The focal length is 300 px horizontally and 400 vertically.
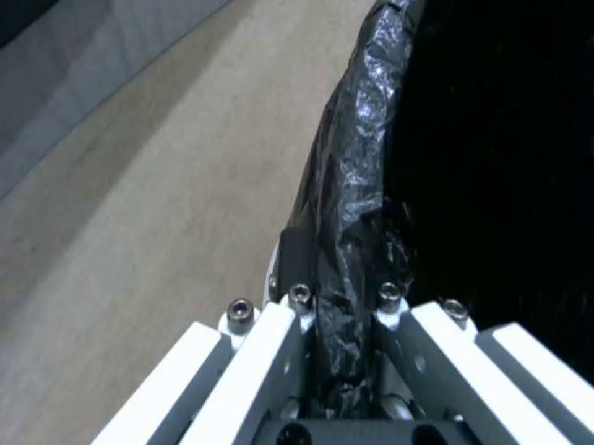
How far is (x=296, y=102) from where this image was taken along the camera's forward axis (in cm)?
59.7

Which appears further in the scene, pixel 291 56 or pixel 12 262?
pixel 291 56

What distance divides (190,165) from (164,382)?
1.599 ft

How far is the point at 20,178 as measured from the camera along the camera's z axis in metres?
0.46

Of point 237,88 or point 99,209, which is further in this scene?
point 237,88

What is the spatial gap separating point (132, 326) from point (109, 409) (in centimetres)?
7.9

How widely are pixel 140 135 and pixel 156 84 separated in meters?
0.10

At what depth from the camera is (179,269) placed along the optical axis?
451 millimetres

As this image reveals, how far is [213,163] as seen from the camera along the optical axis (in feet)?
1.73

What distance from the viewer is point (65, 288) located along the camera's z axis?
421 mm

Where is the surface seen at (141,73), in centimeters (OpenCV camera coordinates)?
(-30.4, -22.0, 58.6)

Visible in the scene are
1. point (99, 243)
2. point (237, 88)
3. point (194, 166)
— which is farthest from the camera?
point (237, 88)

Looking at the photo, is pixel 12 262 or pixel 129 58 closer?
pixel 12 262

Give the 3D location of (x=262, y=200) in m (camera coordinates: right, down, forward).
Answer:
(-0.057, -0.028, 0.508)

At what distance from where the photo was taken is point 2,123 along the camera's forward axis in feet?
1.36

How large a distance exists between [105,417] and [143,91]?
1.393 ft

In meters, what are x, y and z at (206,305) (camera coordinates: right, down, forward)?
(-0.130, 0.089, 0.435)

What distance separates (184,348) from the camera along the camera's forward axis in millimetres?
78

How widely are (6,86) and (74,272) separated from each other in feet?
0.68

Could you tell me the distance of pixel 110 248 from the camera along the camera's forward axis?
45.3 cm

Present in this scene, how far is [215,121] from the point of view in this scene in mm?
562

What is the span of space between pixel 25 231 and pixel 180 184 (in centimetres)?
22.9

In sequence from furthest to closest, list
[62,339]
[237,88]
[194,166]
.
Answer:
[237,88] → [194,166] → [62,339]
